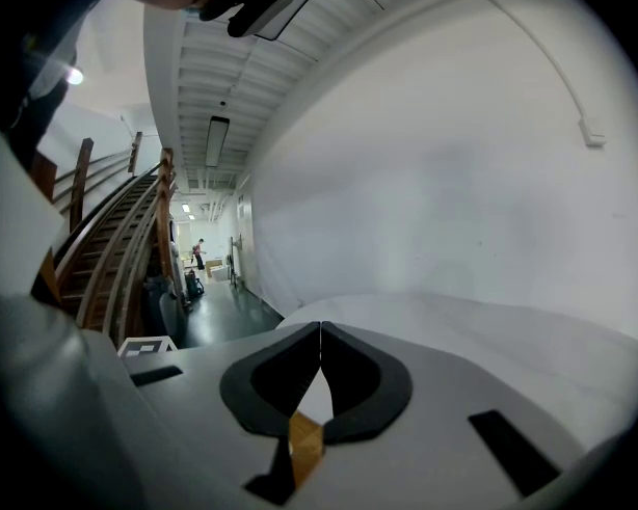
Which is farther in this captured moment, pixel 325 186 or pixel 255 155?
pixel 255 155

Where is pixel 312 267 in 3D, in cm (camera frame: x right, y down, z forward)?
(-4.7, 8.6, 108.5)

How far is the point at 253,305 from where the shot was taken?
2.041 metres

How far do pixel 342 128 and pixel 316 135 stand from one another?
23.0 centimetres

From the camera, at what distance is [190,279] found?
230.4 centimetres

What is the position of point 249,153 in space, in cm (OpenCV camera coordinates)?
(-101.0, -146.7, 194.8)

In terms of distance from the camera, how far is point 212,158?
63.44 inches

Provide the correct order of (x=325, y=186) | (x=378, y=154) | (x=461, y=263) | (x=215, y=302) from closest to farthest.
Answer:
(x=461, y=263)
(x=378, y=154)
(x=325, y=186)
(x=215, y=302)

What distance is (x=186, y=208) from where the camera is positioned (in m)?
3.047

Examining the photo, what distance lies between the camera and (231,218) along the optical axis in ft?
10.386

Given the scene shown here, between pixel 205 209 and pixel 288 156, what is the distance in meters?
3.356

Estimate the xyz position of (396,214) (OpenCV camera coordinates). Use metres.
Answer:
(0.309, -0.161, 0.582)

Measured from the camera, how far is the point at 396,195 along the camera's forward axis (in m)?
0.567

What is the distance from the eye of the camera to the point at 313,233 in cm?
102.0

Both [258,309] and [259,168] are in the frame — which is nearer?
[259,168]

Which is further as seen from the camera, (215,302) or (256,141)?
(215,302)

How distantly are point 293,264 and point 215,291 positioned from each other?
223.1 cm

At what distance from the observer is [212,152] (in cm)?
147.8

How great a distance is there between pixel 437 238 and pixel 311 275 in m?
0.813

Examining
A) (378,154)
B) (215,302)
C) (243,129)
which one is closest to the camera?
(378,154)

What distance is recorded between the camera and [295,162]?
107.4 centimetres

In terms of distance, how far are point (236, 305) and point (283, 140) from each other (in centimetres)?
209.1

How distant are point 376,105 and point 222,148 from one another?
2.285 metres
